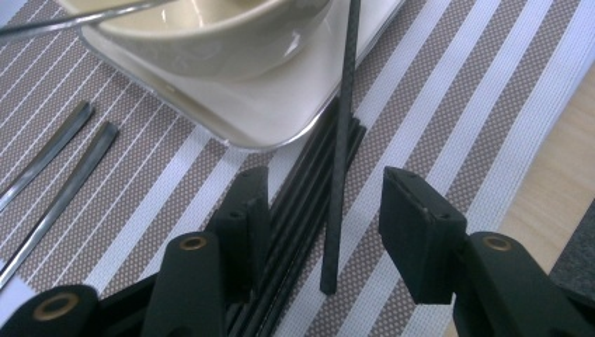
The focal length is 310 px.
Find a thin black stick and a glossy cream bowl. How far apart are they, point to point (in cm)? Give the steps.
Thin black stick: at (336, 207), depth ≈ 13.4 cm
Glossy cream bowl: at (205, 38), depth ≈ 9.6 cm
Difference in the image plane ≈ 7.4 cm
Depth difference = 13.4 - 9.6 = 3.8 cm
Straight-line distance = sqrt(difference in the image plane^2 + depth difference^2) = sqrt(7.4^2 + 3.8^2) = 8.3 cm
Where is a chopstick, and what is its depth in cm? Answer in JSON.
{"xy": [105, 135], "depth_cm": 16.4}
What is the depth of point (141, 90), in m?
0.171
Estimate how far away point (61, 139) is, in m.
0.168
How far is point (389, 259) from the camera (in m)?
0.138
